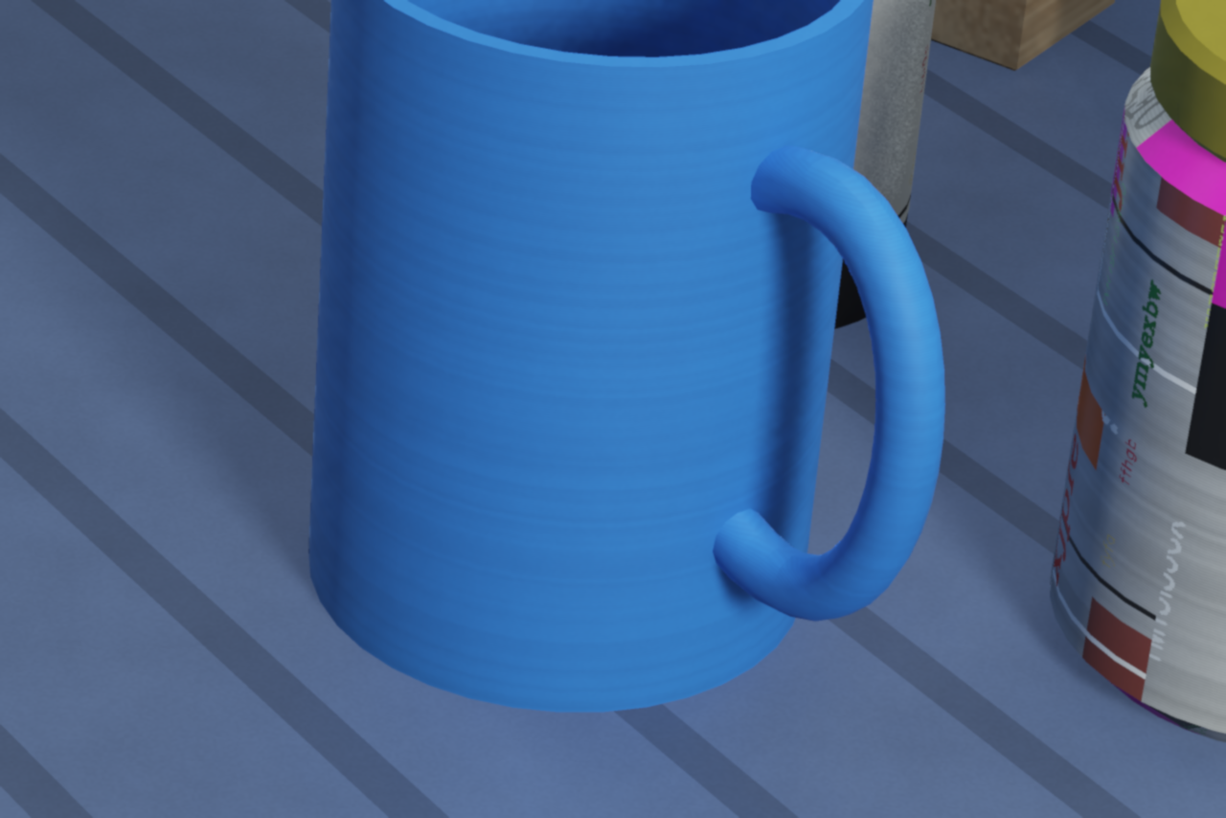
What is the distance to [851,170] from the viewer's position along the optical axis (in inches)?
23.03

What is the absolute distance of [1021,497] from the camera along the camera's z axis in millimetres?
696

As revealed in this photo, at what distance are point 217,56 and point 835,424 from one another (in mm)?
170

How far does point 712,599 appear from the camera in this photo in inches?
24.87

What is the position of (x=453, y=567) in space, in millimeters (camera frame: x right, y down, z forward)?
(-24, 24, 624)

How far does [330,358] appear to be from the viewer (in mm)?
630

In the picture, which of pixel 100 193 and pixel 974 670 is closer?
pixel 974 670

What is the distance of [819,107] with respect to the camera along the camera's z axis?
596 mm

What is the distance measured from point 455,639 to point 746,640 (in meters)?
0.047

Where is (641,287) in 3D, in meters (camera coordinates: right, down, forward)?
(0.004, -0.018, 0.594)

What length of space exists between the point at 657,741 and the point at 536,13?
11.9 centimetres

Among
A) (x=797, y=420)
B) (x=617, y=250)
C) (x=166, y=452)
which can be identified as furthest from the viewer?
(x=166, y=452)

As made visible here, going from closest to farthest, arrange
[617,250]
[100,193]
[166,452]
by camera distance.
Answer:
[617,250] < [166,452] < [100,193]

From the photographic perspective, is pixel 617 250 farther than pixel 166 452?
No

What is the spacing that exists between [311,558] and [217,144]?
0.146m

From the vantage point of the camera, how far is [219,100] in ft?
2.608

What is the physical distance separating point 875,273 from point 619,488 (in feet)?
0.193

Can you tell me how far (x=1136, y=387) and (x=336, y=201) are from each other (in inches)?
4.87

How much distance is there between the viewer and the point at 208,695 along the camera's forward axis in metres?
0.631

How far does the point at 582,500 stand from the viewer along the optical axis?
24.14 inches

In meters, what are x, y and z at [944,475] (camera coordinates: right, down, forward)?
(0.057, 0.011, 0.700)

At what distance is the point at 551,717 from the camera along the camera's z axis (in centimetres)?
63.3
